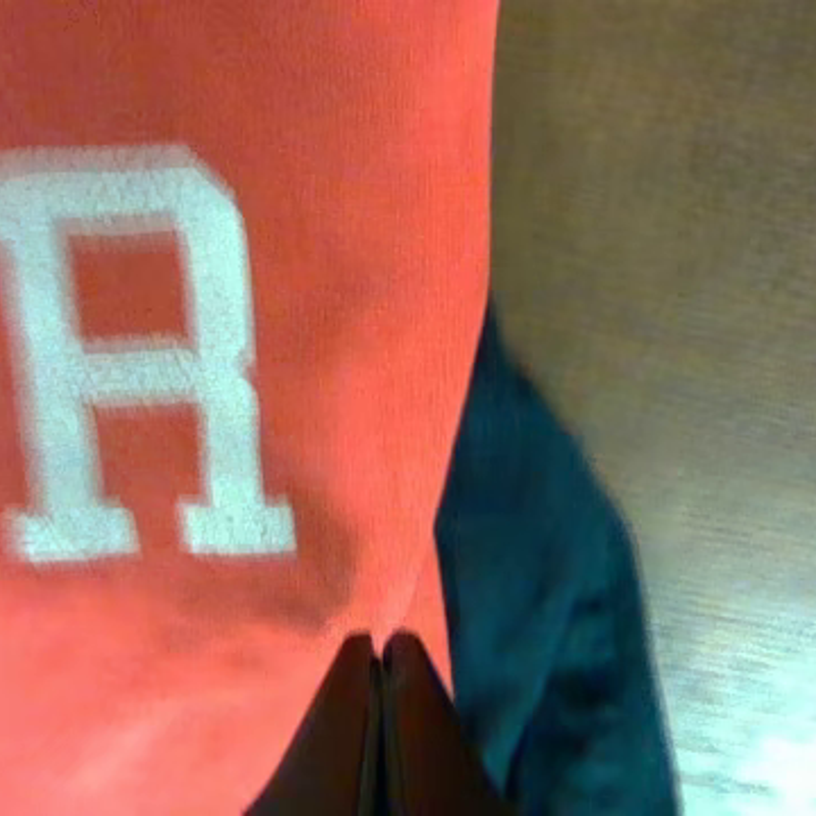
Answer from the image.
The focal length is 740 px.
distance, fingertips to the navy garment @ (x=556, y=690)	1.7 in
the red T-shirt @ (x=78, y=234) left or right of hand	left
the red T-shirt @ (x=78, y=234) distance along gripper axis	0.9 in
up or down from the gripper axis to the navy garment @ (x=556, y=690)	down
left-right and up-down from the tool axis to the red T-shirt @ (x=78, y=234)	1.5 in to the left; 2.0 in up
